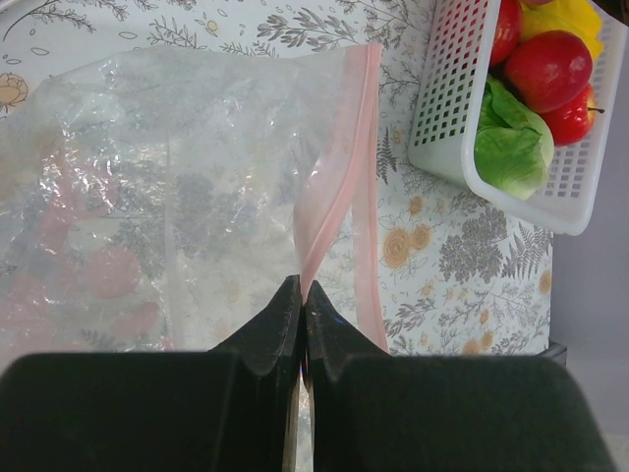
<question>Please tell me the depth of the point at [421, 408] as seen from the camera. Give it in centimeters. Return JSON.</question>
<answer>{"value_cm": 3.0}</answer>
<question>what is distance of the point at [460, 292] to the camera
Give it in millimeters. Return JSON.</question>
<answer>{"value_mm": 509}</answer>
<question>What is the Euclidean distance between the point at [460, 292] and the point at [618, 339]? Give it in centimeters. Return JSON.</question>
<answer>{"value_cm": 34.5}</answer>
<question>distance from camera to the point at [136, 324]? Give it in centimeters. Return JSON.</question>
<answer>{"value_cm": 28.8}</answer>
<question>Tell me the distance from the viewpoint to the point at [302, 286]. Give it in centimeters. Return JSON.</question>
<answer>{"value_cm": 13.0}</answer>
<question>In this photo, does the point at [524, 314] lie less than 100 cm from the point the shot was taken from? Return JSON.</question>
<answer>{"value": true}</answer>
